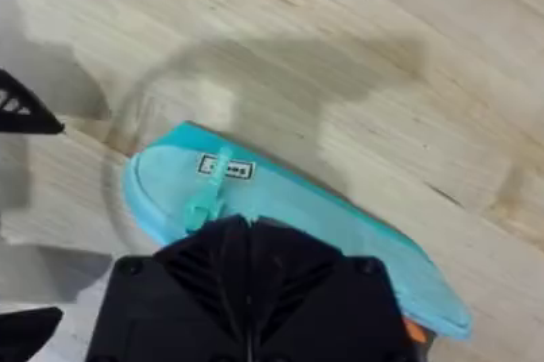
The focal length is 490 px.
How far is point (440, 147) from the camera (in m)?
0.35
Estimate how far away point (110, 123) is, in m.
0.34
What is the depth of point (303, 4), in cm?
32.9
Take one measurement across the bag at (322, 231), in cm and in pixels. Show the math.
True size: about 21.6 cm
Opposite edges: (124, 166), (437, 269)
Size in pixels = sqrt((437 - 124)^2 + (269 - 166)^2) = 330 px
